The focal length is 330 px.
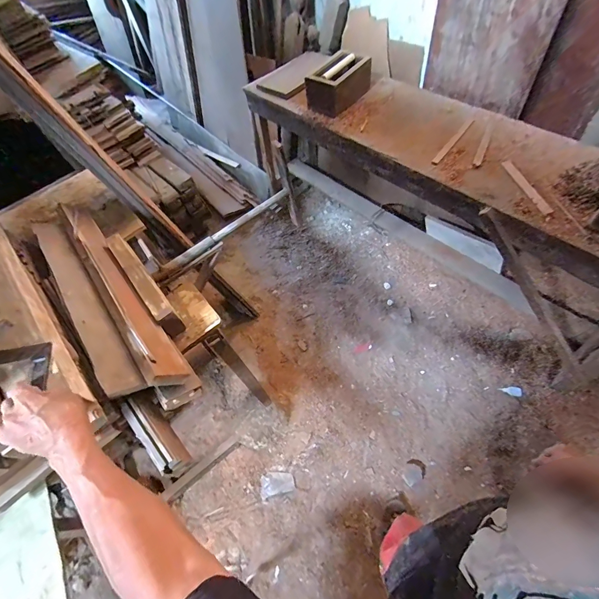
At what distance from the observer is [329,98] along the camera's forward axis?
1233 millimetres

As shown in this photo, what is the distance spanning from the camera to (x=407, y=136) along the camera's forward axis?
3.725 ft

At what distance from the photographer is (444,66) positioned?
1224 mm

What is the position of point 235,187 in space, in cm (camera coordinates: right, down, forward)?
(-41.0, -72.0, 212.8)

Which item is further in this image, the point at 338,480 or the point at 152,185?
the point at 152,185

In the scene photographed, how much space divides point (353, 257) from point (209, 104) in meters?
1.446

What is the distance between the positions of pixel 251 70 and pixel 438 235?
132.7 centimetres

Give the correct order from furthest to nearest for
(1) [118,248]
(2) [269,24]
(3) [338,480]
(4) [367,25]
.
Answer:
(2) [269,24], (4) [367,25], (3) [338,480], (1) [118,248]

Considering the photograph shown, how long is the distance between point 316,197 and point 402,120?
84.9cm

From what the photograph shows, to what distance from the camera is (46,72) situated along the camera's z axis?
156.4 centimetres

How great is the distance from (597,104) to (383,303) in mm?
1044

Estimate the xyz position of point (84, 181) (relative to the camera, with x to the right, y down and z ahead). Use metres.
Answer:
(-0.740, -0.407, 1.135)

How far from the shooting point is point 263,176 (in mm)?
2097

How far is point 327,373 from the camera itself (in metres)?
1.518

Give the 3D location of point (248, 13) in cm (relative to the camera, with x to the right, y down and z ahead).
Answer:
(-25.0, -140.4, 162.5)

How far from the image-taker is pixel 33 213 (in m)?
1.086

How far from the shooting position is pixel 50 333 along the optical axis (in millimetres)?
602

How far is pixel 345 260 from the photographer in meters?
1.828

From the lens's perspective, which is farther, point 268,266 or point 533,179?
point 268,266

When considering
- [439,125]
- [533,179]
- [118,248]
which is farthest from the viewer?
[439,125]

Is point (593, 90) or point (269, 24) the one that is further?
point (269, 24)

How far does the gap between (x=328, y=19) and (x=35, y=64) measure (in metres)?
1.347

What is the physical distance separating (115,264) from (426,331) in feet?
4.329
